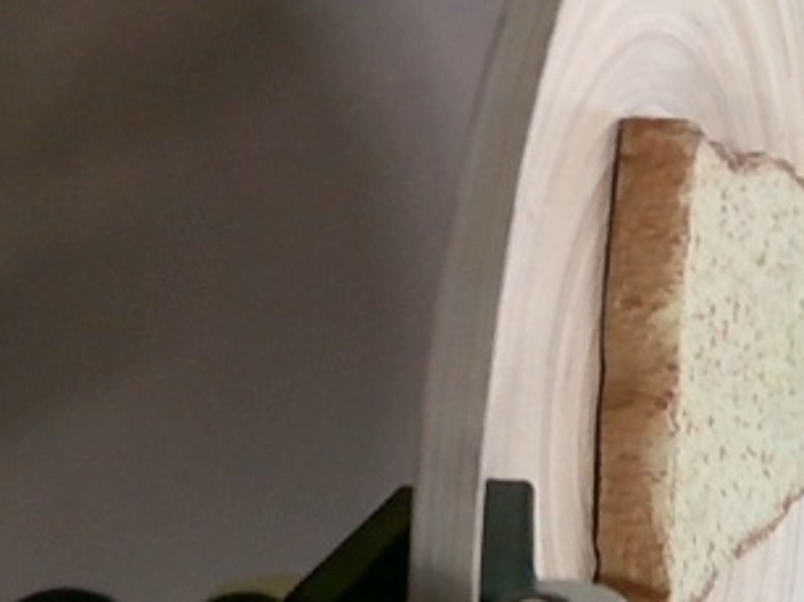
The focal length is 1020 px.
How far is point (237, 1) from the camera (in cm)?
27.8
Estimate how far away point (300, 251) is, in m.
0.312
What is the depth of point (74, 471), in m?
0.250
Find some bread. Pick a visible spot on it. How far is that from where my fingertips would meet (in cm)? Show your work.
Where the fingertips would meet: at (448, 577), depth ≈ 16.4 cm
Bread: at (723, 274), depth ≈ 21.8 cm
Ahead = object depth - fingertip depth = 21.8 - 16.4 = 5.4 cm
Right of the fingertips ≈ 5.5 cm
Down from the fingertips ≈ -4.5 cm
Total distance = √(ahead² + right² + down²) = √(5.4² + 5.5² + (-4.5)²) = 8.9 cm
